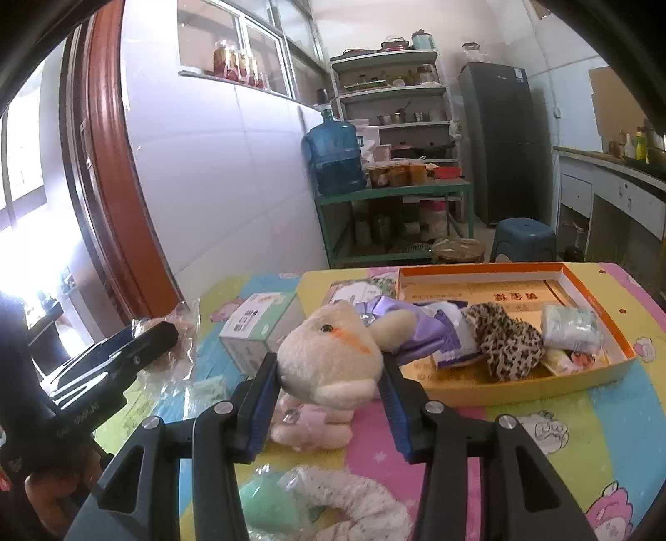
Input: Estimate depth: the orange-rimmed box at (478, 268). Give it in m.
Output: Depth: 0.344 m.
